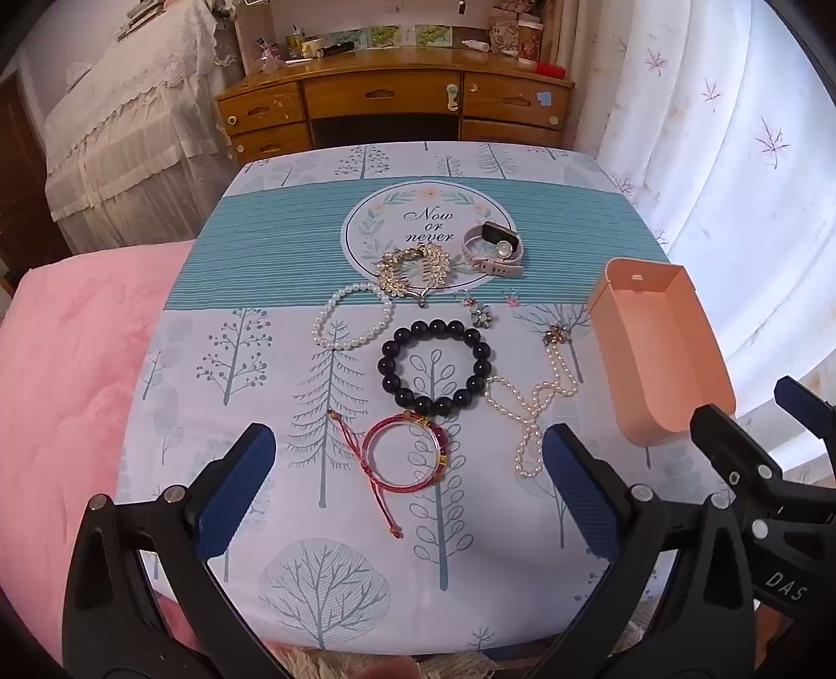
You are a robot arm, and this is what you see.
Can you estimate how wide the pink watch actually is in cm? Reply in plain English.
Looks like 6.6 centimeters.

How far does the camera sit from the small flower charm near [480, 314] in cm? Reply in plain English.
It's 27.9 centimeters away.

